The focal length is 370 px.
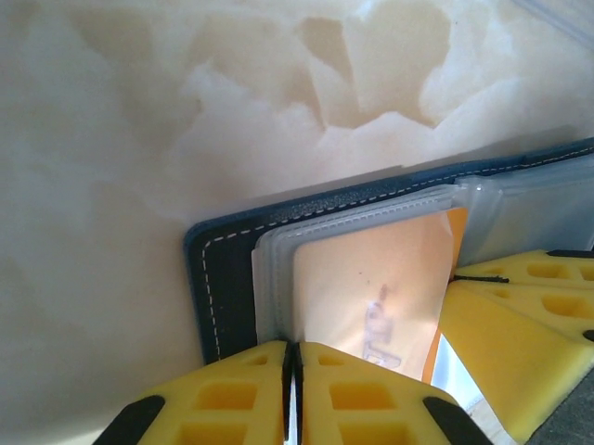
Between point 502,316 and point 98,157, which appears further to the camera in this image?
point 502,316

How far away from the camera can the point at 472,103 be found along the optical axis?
9.7 centimetres

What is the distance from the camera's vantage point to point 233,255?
78mm

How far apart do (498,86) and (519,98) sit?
12 millimetres

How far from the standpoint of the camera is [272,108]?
6.9 centimetres

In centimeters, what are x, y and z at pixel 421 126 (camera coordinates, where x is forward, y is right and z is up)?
(9.1, 3.3, 2.5)

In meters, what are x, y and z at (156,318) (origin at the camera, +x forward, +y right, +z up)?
(0.076, -0.028, -0.019)

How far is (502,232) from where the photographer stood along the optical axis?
11.7 centimetres

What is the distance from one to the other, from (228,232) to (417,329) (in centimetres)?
7.3

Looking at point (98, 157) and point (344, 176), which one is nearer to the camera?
point (98, 157)

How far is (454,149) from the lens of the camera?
0.332 ft

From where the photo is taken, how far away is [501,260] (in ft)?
0.39

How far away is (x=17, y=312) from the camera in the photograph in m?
0.06

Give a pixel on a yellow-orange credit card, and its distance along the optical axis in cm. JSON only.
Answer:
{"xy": [371, 288], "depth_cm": 9.8}

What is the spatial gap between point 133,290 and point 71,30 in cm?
4.5

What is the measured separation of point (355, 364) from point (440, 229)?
4.7cm

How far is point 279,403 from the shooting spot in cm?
6.2

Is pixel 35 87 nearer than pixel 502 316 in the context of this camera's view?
Yes
